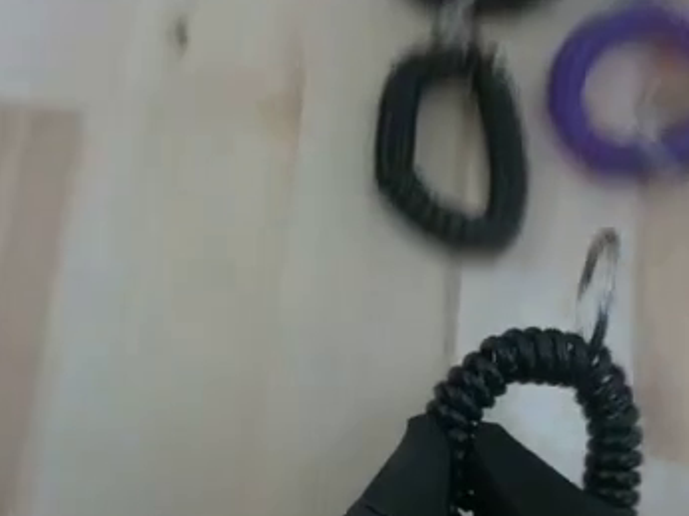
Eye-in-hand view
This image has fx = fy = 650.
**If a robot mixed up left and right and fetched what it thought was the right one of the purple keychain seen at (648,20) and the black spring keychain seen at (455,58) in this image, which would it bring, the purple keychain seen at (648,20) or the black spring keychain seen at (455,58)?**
the black spring keychain

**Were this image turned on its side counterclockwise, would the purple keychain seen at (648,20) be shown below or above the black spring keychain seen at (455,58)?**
above

